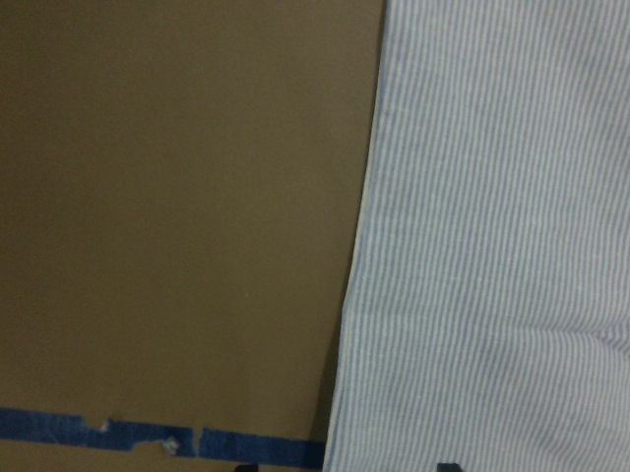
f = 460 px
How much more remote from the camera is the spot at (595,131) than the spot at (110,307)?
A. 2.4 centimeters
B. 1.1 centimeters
A
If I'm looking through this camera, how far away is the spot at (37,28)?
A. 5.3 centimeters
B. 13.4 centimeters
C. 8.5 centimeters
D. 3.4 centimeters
B
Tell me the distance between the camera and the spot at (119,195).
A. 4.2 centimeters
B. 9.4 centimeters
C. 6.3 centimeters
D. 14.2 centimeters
D
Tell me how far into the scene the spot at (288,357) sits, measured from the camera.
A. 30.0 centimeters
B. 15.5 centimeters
B
